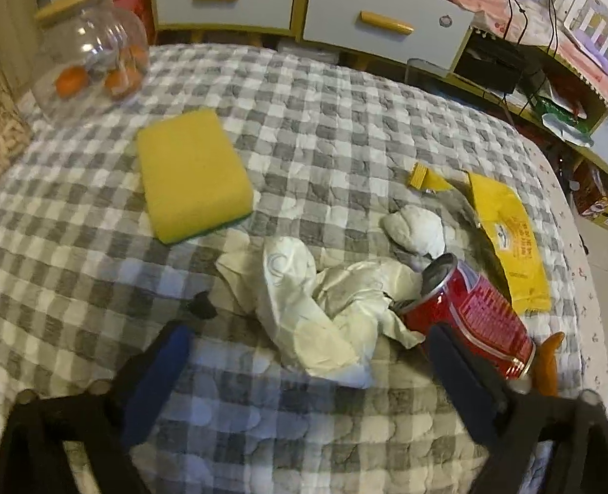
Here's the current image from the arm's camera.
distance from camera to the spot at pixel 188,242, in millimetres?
Estimated at 169 millimetres.
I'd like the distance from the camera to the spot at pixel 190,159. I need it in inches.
6.4 inches.
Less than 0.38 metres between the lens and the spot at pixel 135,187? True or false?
True
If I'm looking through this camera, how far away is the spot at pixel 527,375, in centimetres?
About 15.7 centimetres from the camera.
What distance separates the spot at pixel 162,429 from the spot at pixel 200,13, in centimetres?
Close to 79.0 centimetres.
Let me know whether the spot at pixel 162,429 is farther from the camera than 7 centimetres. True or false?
True
